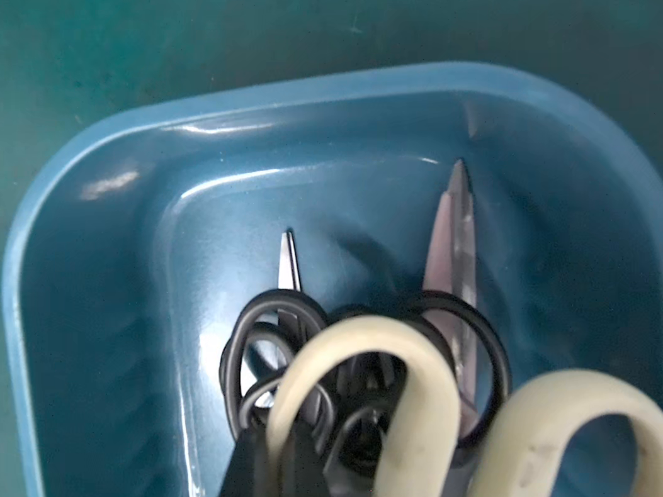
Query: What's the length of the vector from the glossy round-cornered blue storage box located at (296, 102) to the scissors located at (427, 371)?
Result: roughly 6.5 centimetres
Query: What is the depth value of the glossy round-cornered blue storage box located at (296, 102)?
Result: It's about 10.5 centimetres away.
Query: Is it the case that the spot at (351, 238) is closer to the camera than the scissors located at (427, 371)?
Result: no
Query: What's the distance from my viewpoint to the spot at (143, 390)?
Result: About 16.1 centimetres.
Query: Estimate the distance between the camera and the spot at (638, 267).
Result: The camera is 11.3 centimetres from the spot at (638, 267).
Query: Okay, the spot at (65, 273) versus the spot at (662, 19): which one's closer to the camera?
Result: The spot at (65, 273) is nearer the lens.
